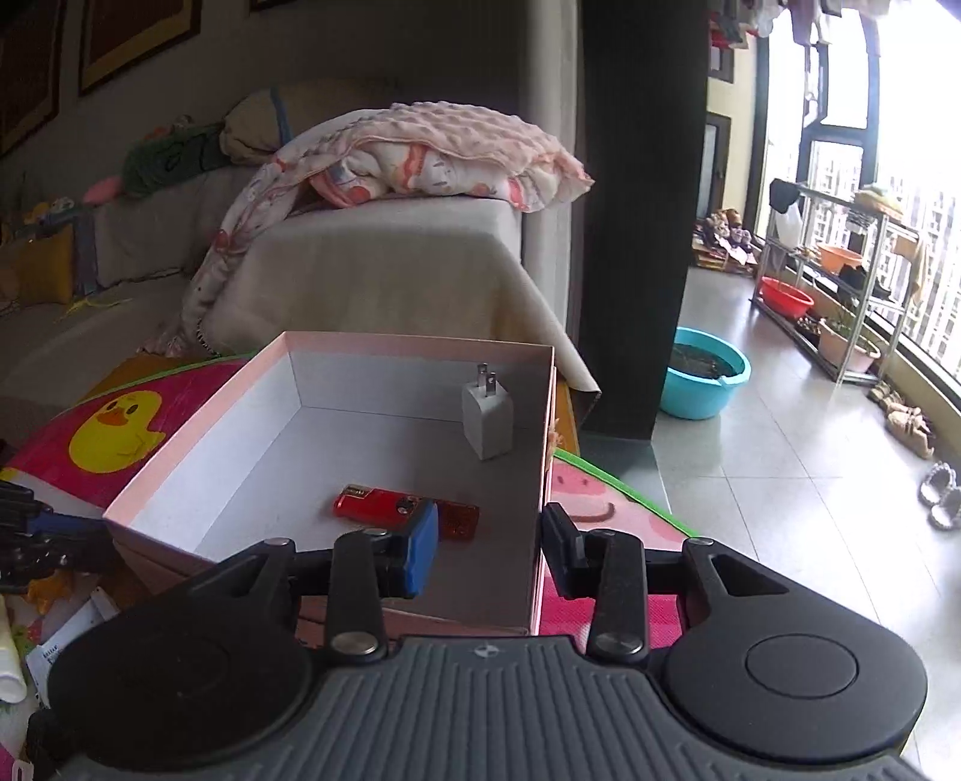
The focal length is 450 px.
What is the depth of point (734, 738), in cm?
3.5
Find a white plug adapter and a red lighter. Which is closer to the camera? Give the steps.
White plug adapter: pixel (488, 421), depth ≈ 24.0 cm
Red lighter: pixel (385, 503), depth ≈ 21.2 cm
Depths: 21.2 < 24.0
Answer: red lighter
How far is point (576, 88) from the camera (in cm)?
56.0
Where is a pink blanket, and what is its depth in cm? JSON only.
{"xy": [433, 151], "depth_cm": 37.3}
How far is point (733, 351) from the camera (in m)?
1.26
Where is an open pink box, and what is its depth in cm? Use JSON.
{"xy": [181, 457], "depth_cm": 18.5}
